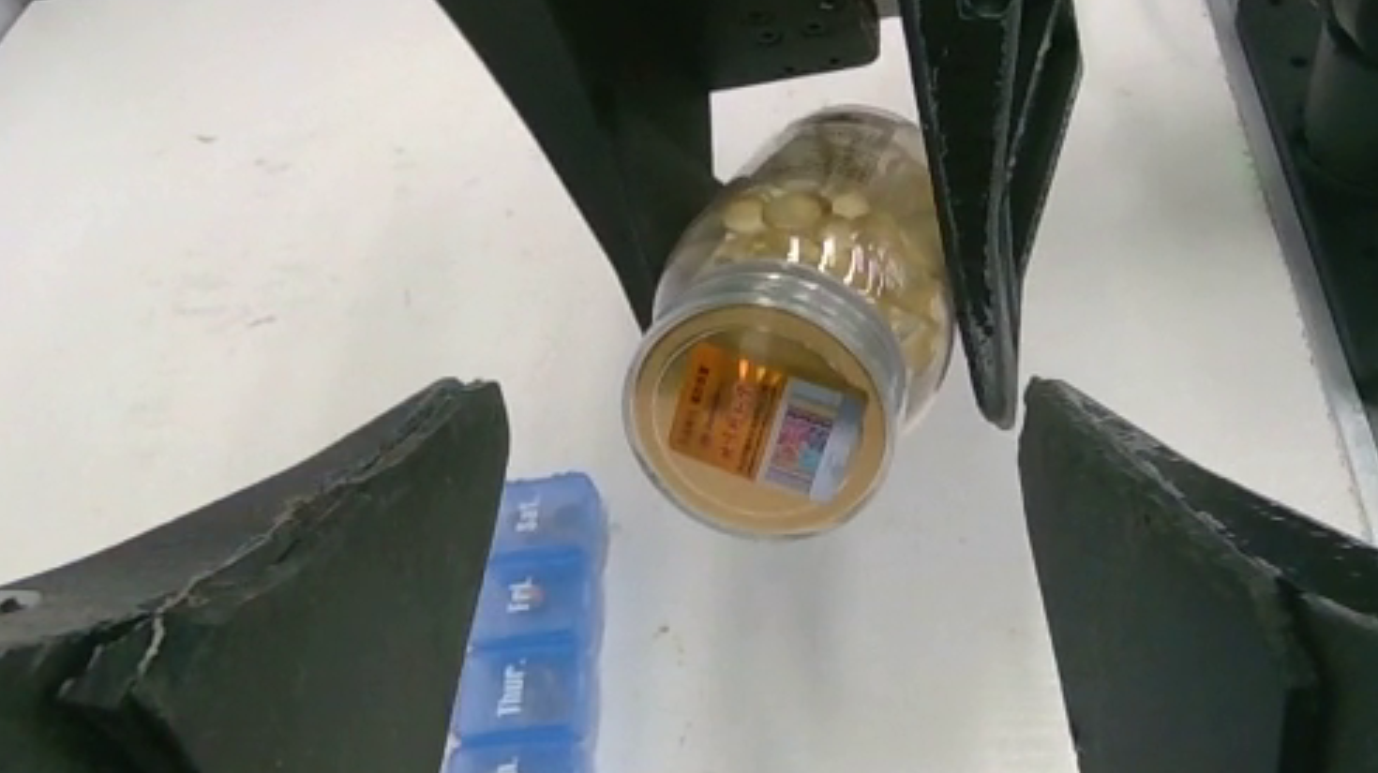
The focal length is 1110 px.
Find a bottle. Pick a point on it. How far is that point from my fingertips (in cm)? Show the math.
Where the fingertips would meet: pixel (755, 409), depth ≈ 14.9 cm
Bottle: pixel (794, 349), depth ≈ 15.2 cm
Forward = object depth - fingertip depth = 15.2 - 14.9 = 0.3 cm
Right of the fingertips ≈ 0.5 cm
Down from the fingertips ≈ -0.8 cm
Distance = sqrt(forward^2 + right^2 + down^2) = sqrt(0.3^2 + 0.5^2 + (-0.8)^2) = 1.0 cm
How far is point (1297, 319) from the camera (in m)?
0.371
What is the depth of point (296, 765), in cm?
8.8
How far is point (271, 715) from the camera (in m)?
0.084
